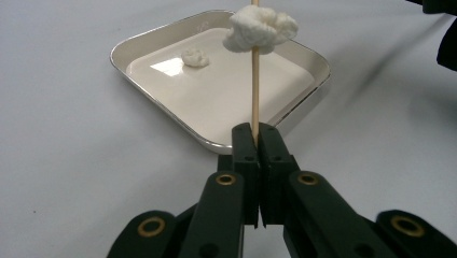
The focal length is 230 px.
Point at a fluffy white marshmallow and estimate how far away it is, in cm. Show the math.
Location: (194, 57)
Opposite edges: (182, 58), (208, 58)
Apparent size = 208 - 182 = 26 px
Real size ~ 2.3 cm
Depth = focal length * real size / apparent size = 230 * 2.3 / 26 = 20.3 cm
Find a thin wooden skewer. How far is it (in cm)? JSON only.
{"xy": [255, 52], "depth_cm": 10.2}
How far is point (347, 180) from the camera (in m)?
0.16
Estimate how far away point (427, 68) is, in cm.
26.2
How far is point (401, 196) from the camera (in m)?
0.15
